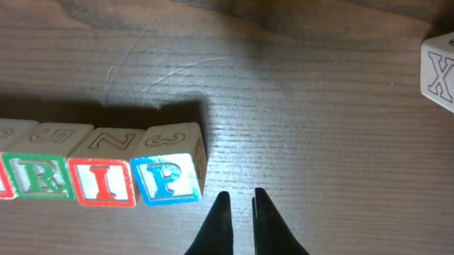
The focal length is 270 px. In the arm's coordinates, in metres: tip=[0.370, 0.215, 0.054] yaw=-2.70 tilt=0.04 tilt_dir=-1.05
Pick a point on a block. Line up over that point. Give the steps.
Block: pixel (169, 160)
Going straight down, the gripper lands at: (235, 134)
Error right in the image ≈ -0.032 m
Error up in the image ≈ 0.001 m
Image right, in the arm's axes = (cos(yaw), sin(yaw)) = (cos(-2.70), sin(-2.70)) = (-0.904, -0.427)
Image up, in the arm's axes = (-sin(yaw), cos(yaw)) = (0.427, -0.904)
Move = error right × image right + error up × image up = -0.032 × (-0.904, -0.427) + 0.001 × (0.427, -0.904) = (0.029, 0.013) m
Target = tip + move = (0.370, 0.215) + (0.029, 0.013) = (0.399, 0.228) m
Length of the move = √(0.029² + 0.013²) = 0.032 m
Lined up before moving (within 0.02 m)? 0.032 ≥ 0.02, so no
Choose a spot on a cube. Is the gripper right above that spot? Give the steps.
Cube: pixel (99, 169)
Going straight down, the gripper lands at: (235, 134)
Error right in the image ≈ -0.065 m
Error up in the image ≈ -0.005 m
Image right, in the arm's axes = (cos(yaw), sin(yaw)) = (cos(-2.70), sin(-2.70)) = (-0.904, -0.427)
Image up, in the arm's axes = (-sin(yaw), cos(yaw)) = (0.427, -0.904)
Move = error right × image right + error up × image up = -0.065 × (-0.904, -0.427) + (-0.005) × (0.427, -0.904) = (0.057, 0.032) m
Target = tip + move = (0.370, 0.215) + (0.057, 0.032) = (0.427, 0.247) m
Length of the move = √(0.057² + 0.032²) = 0.065 m
Lined up (within 0.02 m)? 0.065 ≥ 0.02, so no
